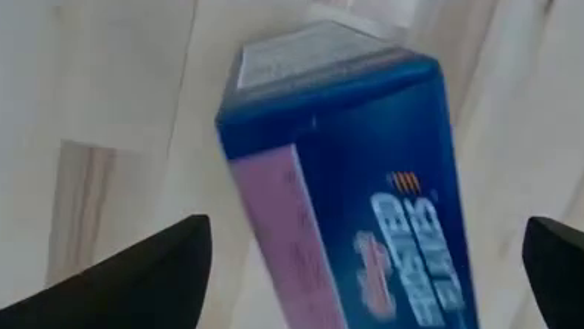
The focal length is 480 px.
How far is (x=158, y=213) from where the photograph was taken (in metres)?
0.22

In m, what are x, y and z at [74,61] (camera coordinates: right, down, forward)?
(-0.085, -0.041, 0.193)

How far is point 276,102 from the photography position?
83 millimetres

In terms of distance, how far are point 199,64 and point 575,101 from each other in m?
0.17

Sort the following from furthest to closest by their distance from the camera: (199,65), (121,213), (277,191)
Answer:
(121,213), (199,65), (277,191)

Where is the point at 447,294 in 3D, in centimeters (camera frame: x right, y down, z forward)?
(3.2, 2.6, 9.5)

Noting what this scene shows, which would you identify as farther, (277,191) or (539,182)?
(539,182)

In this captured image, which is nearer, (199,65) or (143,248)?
(143,248)

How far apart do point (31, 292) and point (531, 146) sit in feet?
0.81

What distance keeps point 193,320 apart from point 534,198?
19.8cm

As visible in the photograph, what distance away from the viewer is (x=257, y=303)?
0.24 meters

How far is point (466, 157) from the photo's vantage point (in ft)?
0.73

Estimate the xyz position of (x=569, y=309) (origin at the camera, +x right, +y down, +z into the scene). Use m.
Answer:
(0.052, 0.027, 0.085)

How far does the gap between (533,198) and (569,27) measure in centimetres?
8.5

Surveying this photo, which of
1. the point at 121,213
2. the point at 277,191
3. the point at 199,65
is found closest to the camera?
the point at 277,191

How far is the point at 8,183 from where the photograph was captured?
209 millimetres

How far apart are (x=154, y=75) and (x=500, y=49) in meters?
0.15

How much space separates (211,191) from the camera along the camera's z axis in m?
0.22

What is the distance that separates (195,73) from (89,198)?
7.3cm

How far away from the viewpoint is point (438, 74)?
3.26 inches

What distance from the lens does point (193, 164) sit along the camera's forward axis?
212 mm

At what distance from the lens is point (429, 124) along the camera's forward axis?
0.08 metres

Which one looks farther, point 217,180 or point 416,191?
point 217,180
